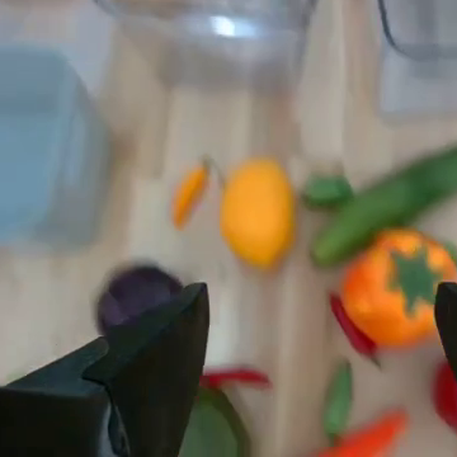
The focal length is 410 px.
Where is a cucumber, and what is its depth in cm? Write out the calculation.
Position in the image: (401, 201)
Opposite edges: (384, 176), (410, 224)
Apparent size = sqrt((410 - 384)^2 + (224 - 176)^2) = 55 px
Actual size ≈ 4.1 cm
Distance from the camera = focal length * actual size / apparent size = 410 * 4.1 / 55 = 30.6 cm
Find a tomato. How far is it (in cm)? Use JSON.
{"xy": [395, 286], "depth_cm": 26.4}
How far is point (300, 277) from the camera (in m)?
0.326
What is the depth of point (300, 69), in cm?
37.3
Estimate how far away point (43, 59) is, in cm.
29.8
